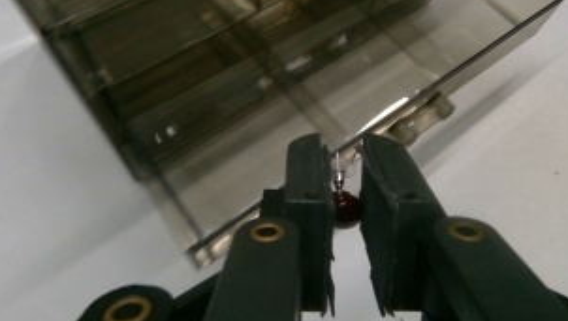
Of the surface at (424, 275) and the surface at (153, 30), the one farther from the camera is the surface at (153, 30).
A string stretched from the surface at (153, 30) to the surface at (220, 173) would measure 8.7 cm.
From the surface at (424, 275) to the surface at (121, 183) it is 18.0 cm.
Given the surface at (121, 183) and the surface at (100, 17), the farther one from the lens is the surface at (121, 183).
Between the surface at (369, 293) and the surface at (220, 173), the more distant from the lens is the surface at (220, 173).
